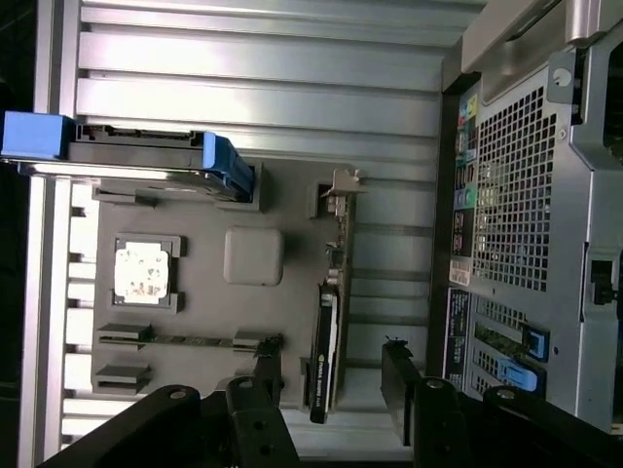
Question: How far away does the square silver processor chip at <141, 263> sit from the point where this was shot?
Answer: 31cm

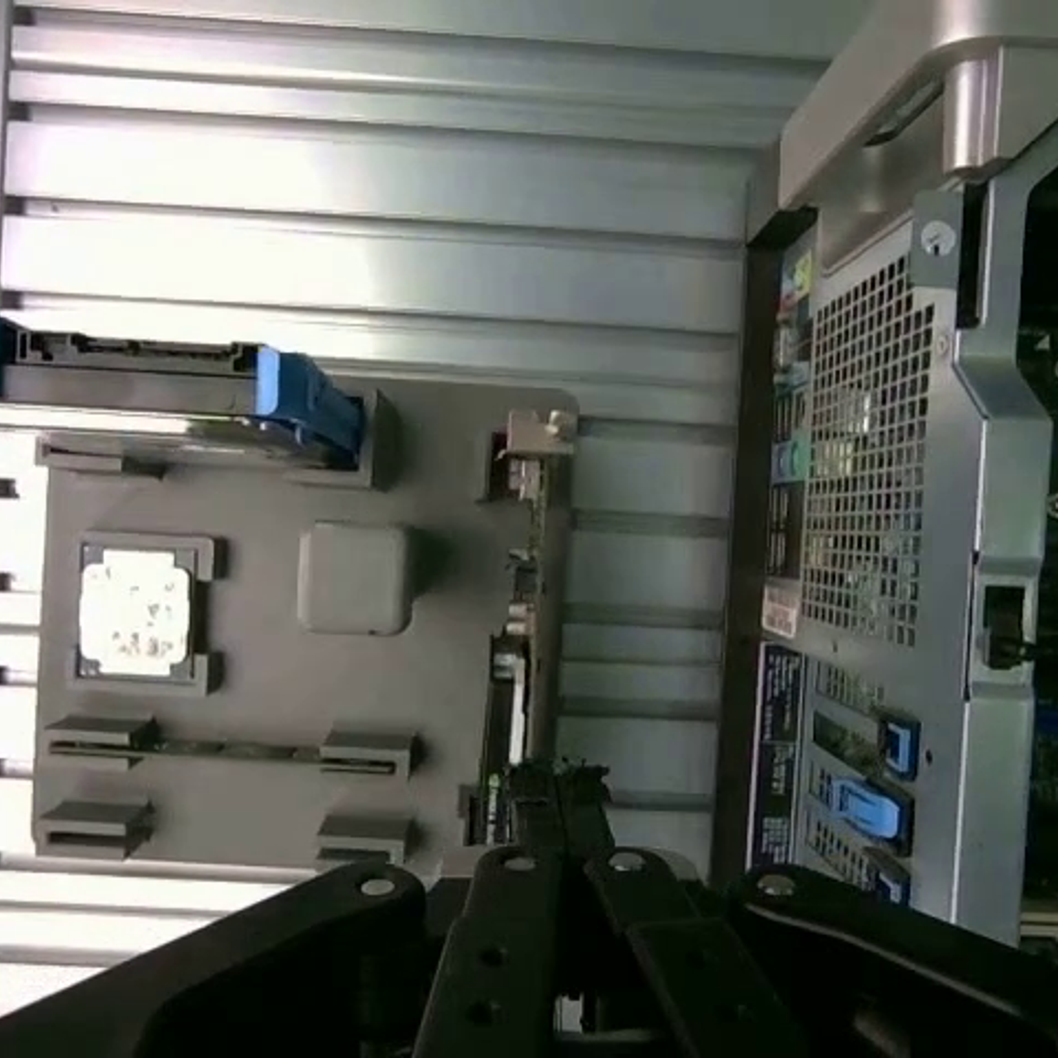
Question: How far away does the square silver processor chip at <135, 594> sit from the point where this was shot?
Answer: 35cm

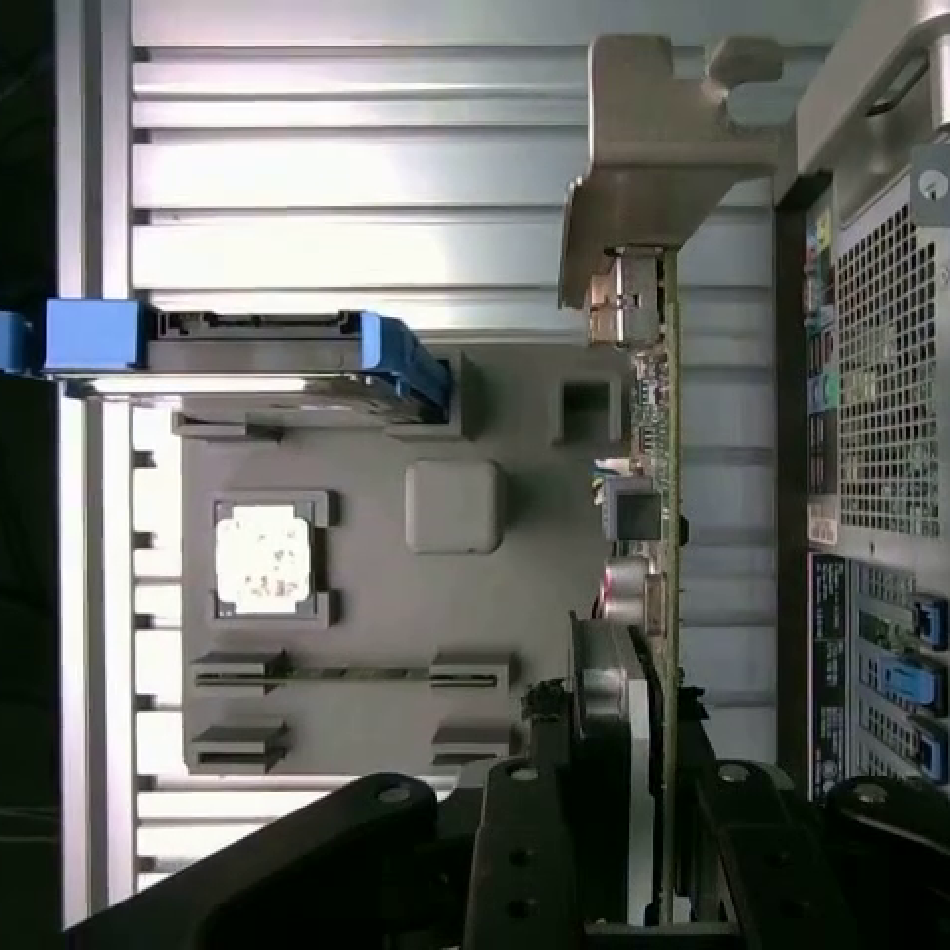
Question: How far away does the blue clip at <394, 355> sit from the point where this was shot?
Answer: 22cm

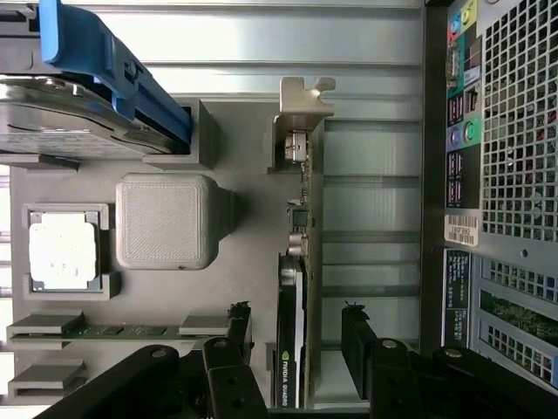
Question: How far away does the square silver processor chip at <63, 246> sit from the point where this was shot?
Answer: 22cm

